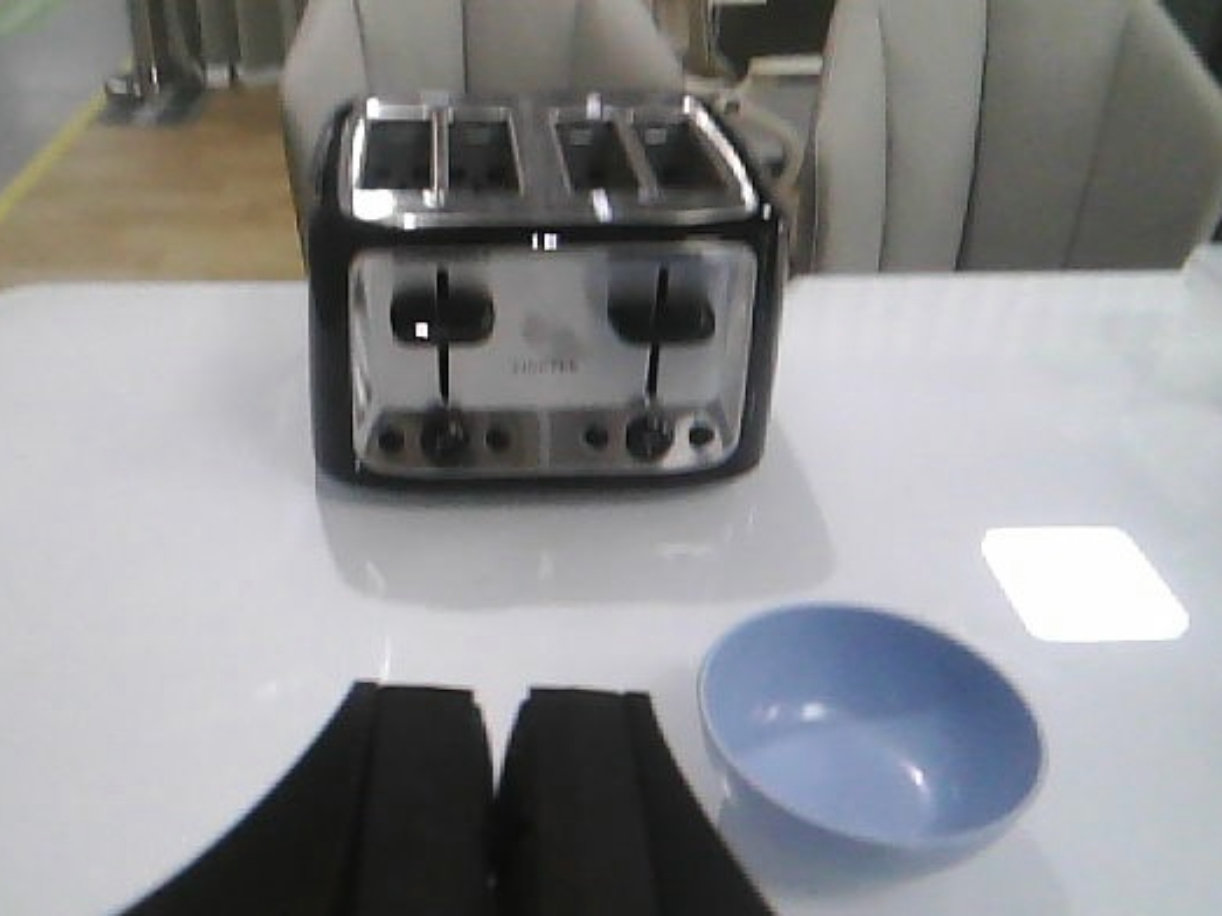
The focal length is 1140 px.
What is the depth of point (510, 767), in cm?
10.5
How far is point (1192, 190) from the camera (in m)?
1.288
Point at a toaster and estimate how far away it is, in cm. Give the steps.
Pixel: (550, 274)
Opposite edges: (310, 290), (784, 285)
Size in the image = √((784 - 310)² + (290 - 285)²) = 474 px
Physical size ≈ 25.0 cm
Distance from the camera = focal length · physical size / size in the image = 1140 · 25.0 / 474 = 60.1 cm
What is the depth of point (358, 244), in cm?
57.8
